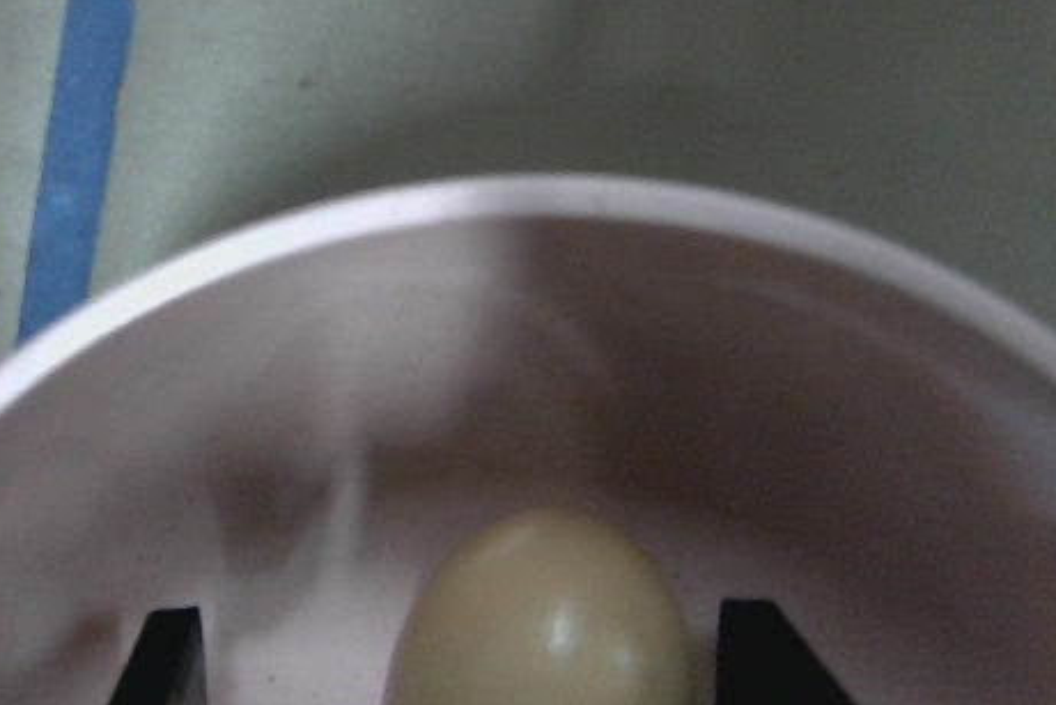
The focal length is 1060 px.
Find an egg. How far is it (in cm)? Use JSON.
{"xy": [538, 701], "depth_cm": 13.1}
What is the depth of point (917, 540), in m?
0.132
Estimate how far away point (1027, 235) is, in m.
0.157
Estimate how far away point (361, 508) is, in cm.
16.3
